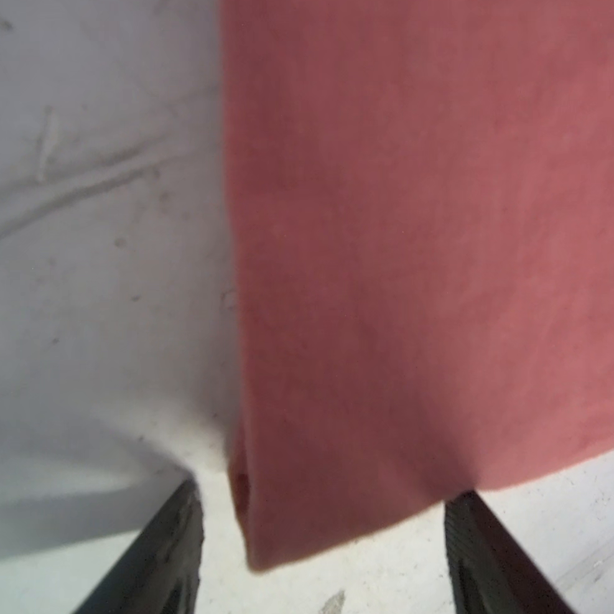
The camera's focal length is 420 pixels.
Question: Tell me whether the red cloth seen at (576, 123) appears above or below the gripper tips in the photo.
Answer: above

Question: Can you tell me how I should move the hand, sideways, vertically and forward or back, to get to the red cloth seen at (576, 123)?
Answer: right by 1.6 inches, then up by 3.0 inches, then forward by 0.3 inches

